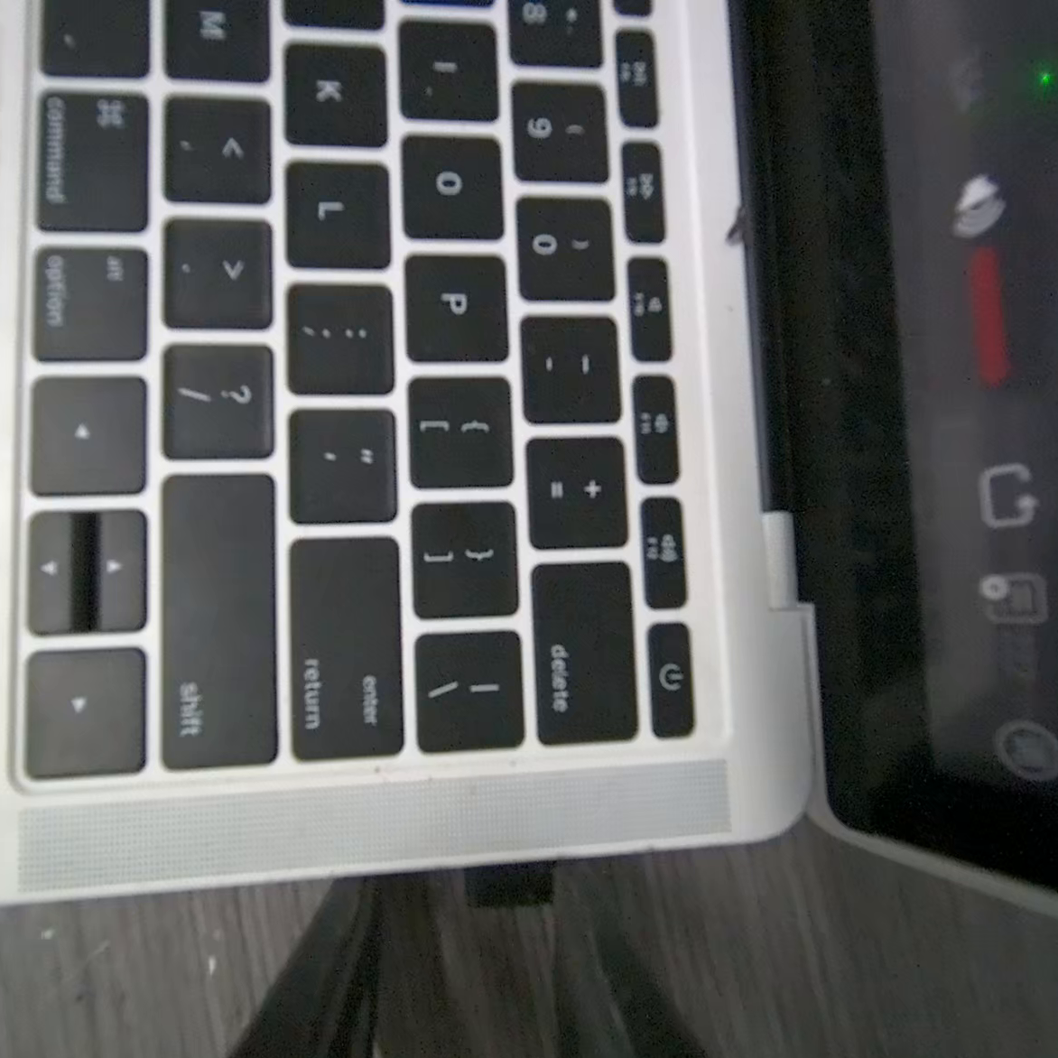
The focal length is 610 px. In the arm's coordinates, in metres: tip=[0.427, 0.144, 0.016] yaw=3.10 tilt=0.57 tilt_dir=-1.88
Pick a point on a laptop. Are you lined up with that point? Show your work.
Laptop: pixel (305, 431)
Going straight down, the gripper lands at: (479, 891)
Gap right in the picture: about -0.028 m
Gap up in the picture: about 0.066 m
Picture right, in the arm's axes = (cos(yaw), sin(yaw)) = (cos(3.10), sin(3.10)) = (-0.999, 0.042)
Picture up, in the arm's axes = (-sin(yaw), cos(yaw)) = (-0.042, -0.999)
Move = gap right * picture right + gap up * picture up = -0.028 * (-0.999, 0.042) + 0.066 * (-0.042, -0.999) = (0.025, -0.067) m
Target = tip + move = (0.427, 0.144) + (0.025, -0.067) = (0.452, 0.077) m
Length of the move = sqrt(0.025^2 + (-0.067)^2) = 0.072 m
Lined up (within 0.02 m)? 0.072 >= 0.02, so no
